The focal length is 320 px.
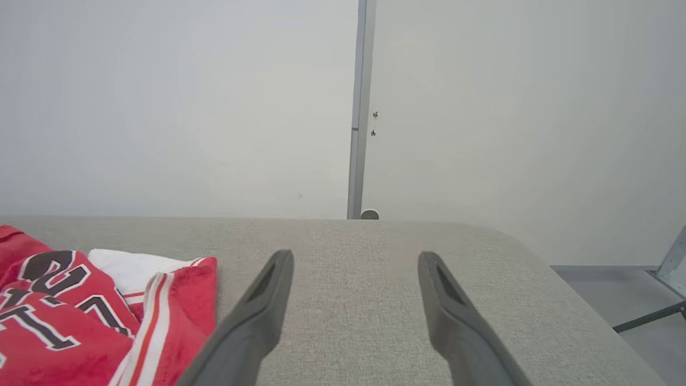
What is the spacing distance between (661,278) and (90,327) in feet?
4.722

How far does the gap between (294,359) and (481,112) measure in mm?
636

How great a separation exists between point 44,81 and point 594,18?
1.029 meters

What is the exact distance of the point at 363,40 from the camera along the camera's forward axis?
56.1cm

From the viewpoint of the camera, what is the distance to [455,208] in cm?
79.9

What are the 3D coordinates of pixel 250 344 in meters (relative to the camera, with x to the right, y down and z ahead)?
(-0.023, 0.038, 0.079)

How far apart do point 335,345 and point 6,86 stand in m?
0.716

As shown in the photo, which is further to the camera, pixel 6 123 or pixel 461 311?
pixel 6 123

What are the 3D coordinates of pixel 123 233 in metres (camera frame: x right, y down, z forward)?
(-0.272, 0.051, 0.396)

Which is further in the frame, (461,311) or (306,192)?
(306,192)

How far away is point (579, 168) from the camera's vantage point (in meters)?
0.764

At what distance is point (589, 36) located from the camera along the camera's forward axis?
0.627 m

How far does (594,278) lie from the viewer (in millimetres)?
1066

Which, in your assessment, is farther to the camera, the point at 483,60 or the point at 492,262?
the point at 483,60

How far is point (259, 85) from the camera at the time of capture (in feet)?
1.880

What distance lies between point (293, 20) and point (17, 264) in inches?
18.74

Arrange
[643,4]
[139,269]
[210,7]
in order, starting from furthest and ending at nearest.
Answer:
[643,4] > [210,7] > [139,269]

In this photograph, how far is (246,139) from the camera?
2.018ft

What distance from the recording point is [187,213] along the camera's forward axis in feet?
2.205

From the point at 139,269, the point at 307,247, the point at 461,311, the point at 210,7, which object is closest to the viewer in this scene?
the point at 461,311

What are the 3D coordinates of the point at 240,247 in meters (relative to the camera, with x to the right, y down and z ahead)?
(-0.120, 0.064, 0.375)

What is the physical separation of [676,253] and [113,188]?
1543mm

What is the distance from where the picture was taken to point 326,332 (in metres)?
0.266
